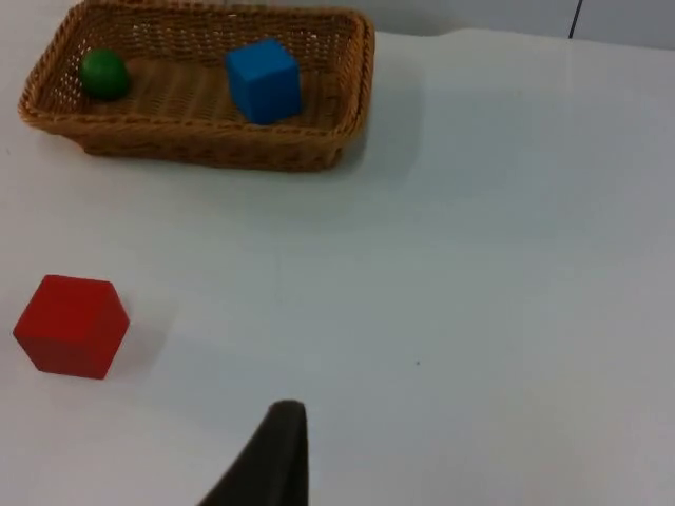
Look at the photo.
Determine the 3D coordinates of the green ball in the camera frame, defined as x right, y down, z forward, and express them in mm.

-213, -179, 594

